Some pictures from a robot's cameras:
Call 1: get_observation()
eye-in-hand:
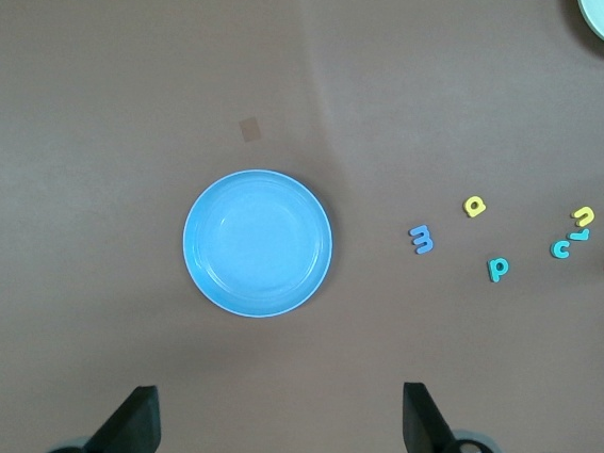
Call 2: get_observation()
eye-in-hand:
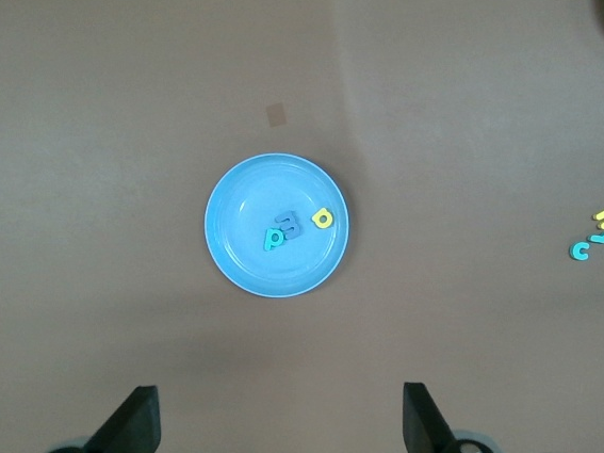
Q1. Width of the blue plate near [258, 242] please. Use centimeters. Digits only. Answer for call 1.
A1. 20.0

